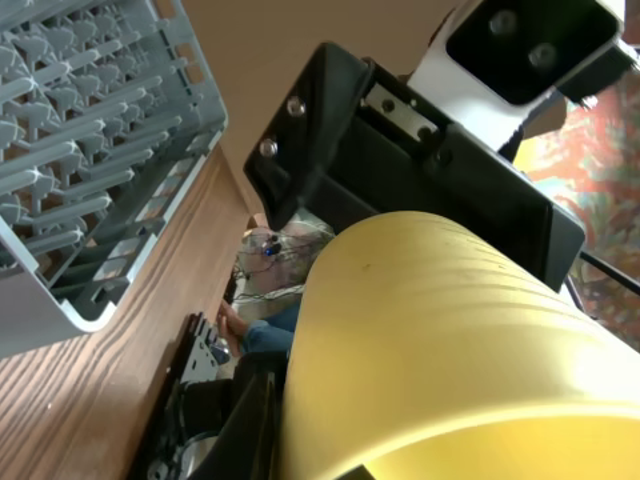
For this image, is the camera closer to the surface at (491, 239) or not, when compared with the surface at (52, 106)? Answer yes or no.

Yes.

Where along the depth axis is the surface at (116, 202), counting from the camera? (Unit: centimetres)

48.7 centimeters.

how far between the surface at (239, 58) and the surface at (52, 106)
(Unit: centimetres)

42.9 centimeters.

